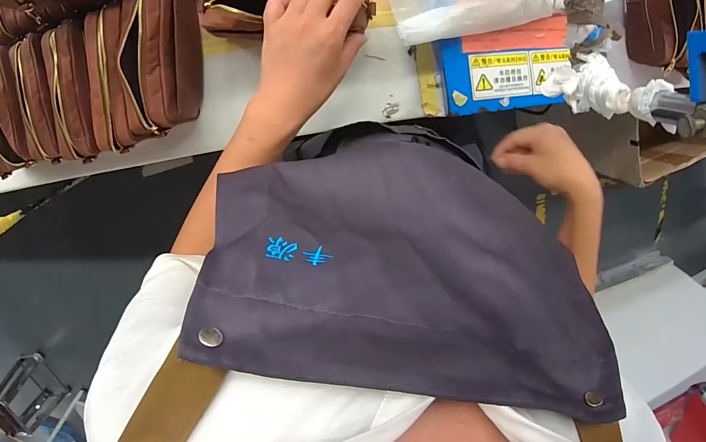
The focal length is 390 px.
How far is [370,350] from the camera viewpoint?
17.7 cm

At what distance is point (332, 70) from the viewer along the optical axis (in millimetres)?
330

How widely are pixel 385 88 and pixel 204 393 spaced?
436mm

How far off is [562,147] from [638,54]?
0.903 feet

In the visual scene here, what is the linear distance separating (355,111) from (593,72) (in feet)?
1.028

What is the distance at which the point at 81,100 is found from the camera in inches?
14.80

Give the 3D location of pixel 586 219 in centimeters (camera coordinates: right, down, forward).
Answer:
(25.8, 0.8, 37.1)

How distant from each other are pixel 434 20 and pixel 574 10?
17.3 cm

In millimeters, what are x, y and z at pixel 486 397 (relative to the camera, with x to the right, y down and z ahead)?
(61, 84, 158)

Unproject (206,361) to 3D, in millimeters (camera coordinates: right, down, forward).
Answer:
(-68, 69, 165)

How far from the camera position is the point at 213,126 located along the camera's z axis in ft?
1.654

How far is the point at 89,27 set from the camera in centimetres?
34.0

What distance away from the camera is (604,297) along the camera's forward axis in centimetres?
131.5

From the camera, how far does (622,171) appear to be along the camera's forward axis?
0.706 m

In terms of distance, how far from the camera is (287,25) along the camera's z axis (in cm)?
31.0

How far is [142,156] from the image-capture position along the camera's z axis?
50.9cm
